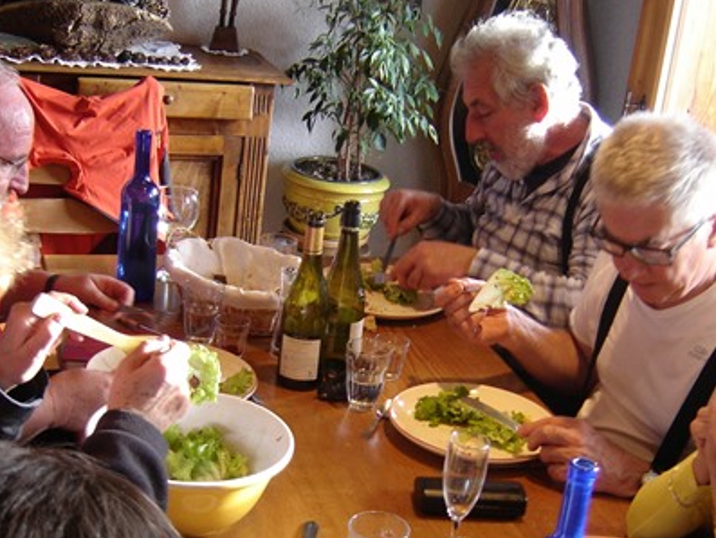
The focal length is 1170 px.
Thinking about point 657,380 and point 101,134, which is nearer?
point 657,380

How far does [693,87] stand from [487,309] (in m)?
1.91

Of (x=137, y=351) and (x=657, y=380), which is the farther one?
(x=657, y=380)

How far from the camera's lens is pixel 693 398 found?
2128 millimetres

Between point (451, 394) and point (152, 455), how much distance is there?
80cm

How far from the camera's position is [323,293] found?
2.20 meters

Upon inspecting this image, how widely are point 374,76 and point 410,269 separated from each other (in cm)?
163

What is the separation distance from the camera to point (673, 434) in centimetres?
215

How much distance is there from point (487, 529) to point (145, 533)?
101cm

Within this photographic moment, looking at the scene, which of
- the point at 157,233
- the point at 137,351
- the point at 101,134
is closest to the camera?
the point at 137,351

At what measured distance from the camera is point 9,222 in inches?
58.7

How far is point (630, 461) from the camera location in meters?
1.95

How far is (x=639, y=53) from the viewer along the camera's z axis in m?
4.12

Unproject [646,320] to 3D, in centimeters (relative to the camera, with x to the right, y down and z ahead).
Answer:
(56, 10, 225)

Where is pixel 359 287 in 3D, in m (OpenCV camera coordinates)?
(0.00, 0.04, 2.29)

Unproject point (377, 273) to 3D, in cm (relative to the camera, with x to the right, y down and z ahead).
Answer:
(5, 1, 269)

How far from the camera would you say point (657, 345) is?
7.35 feet

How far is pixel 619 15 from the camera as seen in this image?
4456 millimetres

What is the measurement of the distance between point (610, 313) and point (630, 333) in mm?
81

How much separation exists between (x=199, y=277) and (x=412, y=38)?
2644 millimetres

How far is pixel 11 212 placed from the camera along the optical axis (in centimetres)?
159

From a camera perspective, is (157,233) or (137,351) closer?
(137,351)

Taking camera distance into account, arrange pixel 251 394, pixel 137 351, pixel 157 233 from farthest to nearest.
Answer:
pixel 157 233, pixel 251 394, pixel 137 351
